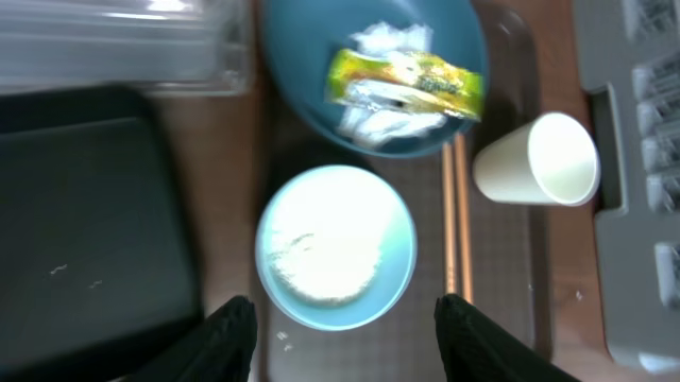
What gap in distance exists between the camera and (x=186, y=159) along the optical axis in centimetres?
27.0

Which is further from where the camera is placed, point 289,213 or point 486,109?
point 486,109

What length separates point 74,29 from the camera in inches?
9.87

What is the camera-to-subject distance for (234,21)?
0.943ft

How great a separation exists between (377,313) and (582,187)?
203 mm

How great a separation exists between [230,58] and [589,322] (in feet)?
1.511

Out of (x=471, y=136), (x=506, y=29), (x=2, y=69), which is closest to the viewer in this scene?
(x=2, y=69)

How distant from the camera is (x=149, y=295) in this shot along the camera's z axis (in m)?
0.250

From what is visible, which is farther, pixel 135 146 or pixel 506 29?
pixel 506 29

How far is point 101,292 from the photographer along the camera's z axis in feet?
0.789

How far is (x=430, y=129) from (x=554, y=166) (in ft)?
0.373

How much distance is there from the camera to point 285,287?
264 millimetres

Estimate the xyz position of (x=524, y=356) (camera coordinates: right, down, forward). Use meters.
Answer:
(0.032, 0.029, 0.060)

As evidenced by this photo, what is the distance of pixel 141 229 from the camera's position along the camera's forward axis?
0.829 feet

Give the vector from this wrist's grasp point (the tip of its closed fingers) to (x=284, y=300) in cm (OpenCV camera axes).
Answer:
(-4.1, 4.5, 15.3)

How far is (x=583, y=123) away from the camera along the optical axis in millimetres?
415

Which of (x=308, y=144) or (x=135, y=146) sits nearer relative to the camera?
(x=135, y=146)

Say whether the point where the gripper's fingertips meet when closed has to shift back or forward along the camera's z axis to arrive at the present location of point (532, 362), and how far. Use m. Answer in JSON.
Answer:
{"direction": "back", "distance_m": 0.037}

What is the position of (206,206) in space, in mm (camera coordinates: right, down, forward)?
(-107, 12, 271)

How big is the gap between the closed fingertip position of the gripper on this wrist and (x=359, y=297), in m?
0.190

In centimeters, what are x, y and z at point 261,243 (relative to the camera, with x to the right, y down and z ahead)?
(-5.6, 3.6, 24.1)

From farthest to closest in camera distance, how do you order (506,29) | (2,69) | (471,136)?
(506,29), (471,136), (2,69)

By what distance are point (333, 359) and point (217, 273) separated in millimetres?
119

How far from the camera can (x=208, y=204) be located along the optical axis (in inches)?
10.70

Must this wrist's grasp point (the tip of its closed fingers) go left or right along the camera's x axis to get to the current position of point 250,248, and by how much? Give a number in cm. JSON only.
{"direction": "left", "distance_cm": 7.4}

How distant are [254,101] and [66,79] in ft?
0.437

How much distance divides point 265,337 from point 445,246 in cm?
18.2
